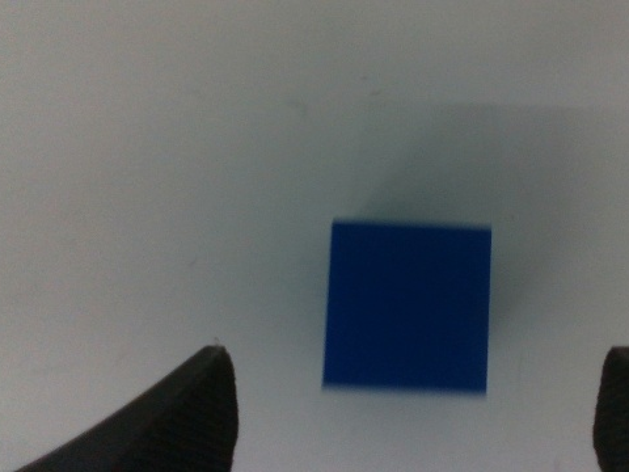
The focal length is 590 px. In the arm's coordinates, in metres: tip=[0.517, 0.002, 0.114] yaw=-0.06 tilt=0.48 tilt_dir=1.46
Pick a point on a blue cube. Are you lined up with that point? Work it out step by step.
Blue cube: pixel (408, 270)
Where the gripper would land: (398, 373)
Error right in the picture ~ 0.003 m
Error up in the picture ~ 0.030 m
Picture right, in the arm's axes = (cos(yaw), sin(yaw)) = (cos(-0.06), sin(-0.06)) = (0.998, -0.060)
Picture up, in the arm's axes = (-sin(yaw), cos(yaw)) = (0.060, 0.998)
Move = error right * picture right + error up * picture up = 0.003 * (0.998, -0.060) + 0.030 * (0.060, 0.998) = (0.005, 0.030) m
New position = tip + move = (0.517, 0.002) + (0.005, 0.030) = (0.522, 0.032) m
Length of the move = sqrt(0.005**2 + 0.030**2) = 0.030 m
Lined up (within 0.02 m)? 0.030 >= 0.02, so no
